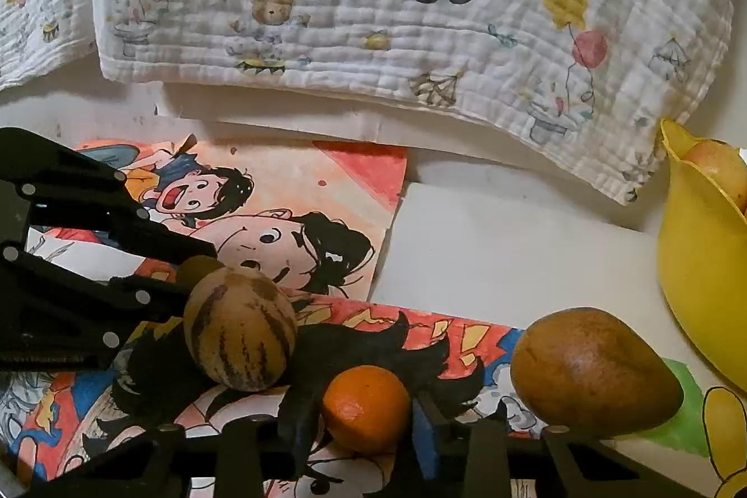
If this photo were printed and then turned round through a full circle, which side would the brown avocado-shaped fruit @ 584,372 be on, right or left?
Right.
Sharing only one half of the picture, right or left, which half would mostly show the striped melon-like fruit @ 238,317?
Left.
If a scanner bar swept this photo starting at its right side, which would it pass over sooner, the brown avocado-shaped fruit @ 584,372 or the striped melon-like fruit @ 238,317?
The brown avocado-shaped fruit.
